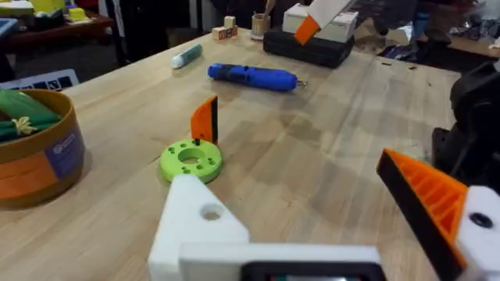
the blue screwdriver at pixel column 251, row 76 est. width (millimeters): 46
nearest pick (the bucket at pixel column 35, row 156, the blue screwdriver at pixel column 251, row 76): bucket
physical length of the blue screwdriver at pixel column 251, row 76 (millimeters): 207
